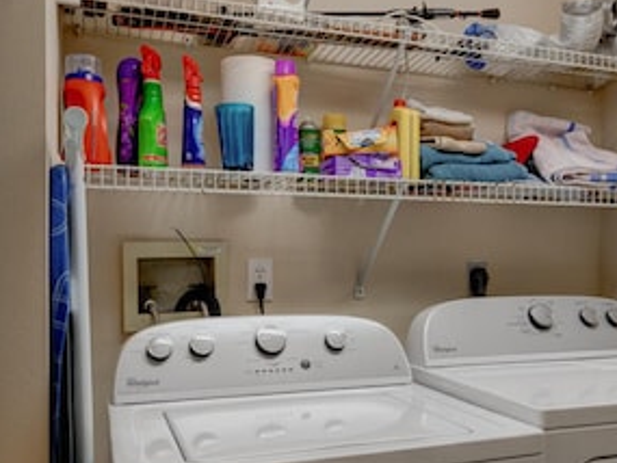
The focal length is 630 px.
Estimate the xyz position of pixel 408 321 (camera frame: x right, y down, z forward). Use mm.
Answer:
(325, 293, 2019)

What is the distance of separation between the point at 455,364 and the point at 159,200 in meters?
0.94

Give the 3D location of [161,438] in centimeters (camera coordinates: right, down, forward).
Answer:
(-27, 39, 118)

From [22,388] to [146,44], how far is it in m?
1.03

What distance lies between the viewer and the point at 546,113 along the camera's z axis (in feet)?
7.32

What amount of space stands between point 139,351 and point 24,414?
31 cm

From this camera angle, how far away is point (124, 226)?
177 cm

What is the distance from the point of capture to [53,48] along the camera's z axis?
140 centimetres

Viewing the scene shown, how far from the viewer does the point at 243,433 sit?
1.21 meters

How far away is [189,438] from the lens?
3.86 ft

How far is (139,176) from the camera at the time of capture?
1.52 m

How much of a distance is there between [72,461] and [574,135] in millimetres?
1744

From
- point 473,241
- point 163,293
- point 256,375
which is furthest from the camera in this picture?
point 473,241

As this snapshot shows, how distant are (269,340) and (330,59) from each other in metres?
0.90

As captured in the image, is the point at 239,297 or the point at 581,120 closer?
the point at 239,297

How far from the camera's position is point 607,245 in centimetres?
227

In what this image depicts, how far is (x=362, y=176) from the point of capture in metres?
1.65

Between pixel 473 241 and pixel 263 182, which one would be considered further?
pixel 473 241

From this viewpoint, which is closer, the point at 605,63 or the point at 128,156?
the point at 128,156

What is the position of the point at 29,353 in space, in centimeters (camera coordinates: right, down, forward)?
(-52, 23, 120)

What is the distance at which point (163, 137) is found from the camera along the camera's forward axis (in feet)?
5.25

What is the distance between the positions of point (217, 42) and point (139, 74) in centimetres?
29

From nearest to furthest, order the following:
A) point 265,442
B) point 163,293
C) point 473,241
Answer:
1. point 265,442
2. point 163,293
3. point 473,241
